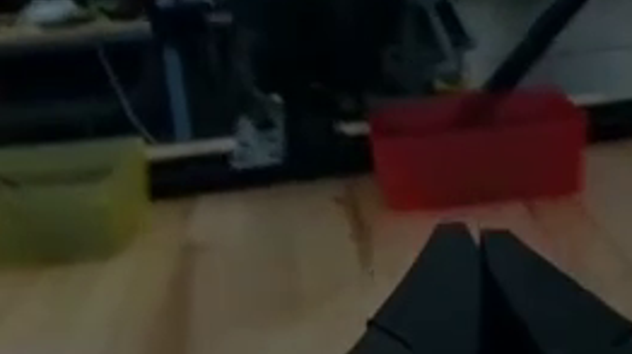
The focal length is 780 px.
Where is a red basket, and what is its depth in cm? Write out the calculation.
Position in the image: (469, 150)
Edge pixels: (375, 159), (584, 137)
Size in the image = sqrt((584 - 375)^2 + (159 - 137)^2) = 210 px
Real size: about 17.5 cm
Distance = focal length * real size / size in the image = 780 * 17.5 / 210 = 65.0 cm
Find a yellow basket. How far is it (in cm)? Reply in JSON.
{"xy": [22, 203], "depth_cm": 59.6}
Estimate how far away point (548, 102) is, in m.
0.723
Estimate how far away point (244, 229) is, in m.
0.648
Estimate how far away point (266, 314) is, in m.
0.510
